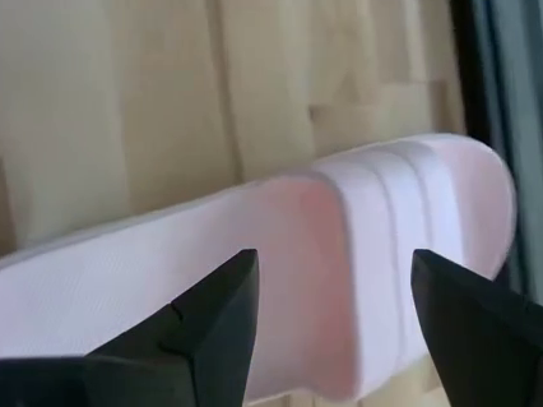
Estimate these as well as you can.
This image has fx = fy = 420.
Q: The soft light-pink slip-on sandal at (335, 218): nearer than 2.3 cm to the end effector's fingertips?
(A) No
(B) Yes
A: A
